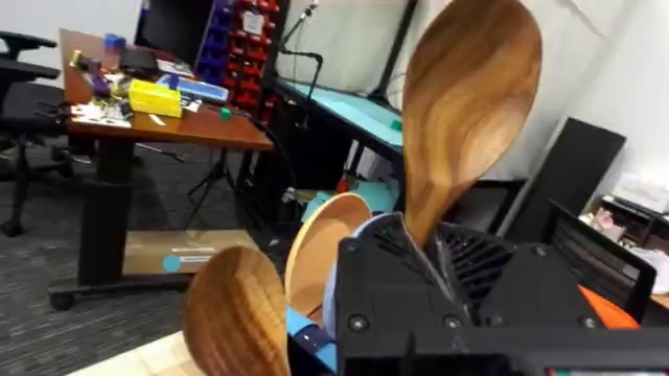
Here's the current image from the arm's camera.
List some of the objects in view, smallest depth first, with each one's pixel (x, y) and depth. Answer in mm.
wooden spoon: [473, 76], 132 mm
wooden spoon: [234, 324], 219 mm
black office chair: [601, 265], 1240 mm
yellow box: [144, 96], 1352 mm
cardboard box: [146, 252], 1664 mm
black tripod: [218, 171], 2287 mm
black monitor: [176, 27], 2348 mm

